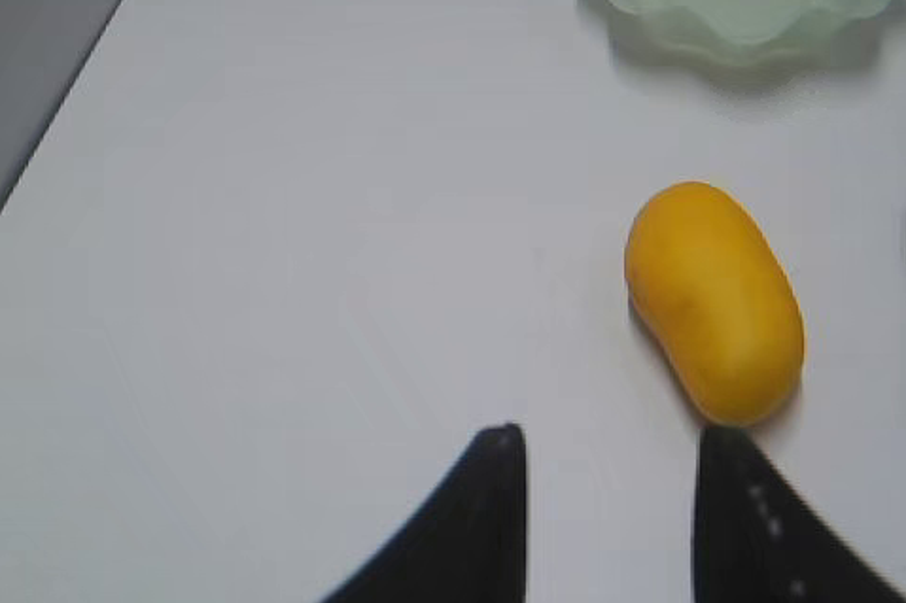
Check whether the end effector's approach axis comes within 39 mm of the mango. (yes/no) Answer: no
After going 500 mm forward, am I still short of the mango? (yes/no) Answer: no
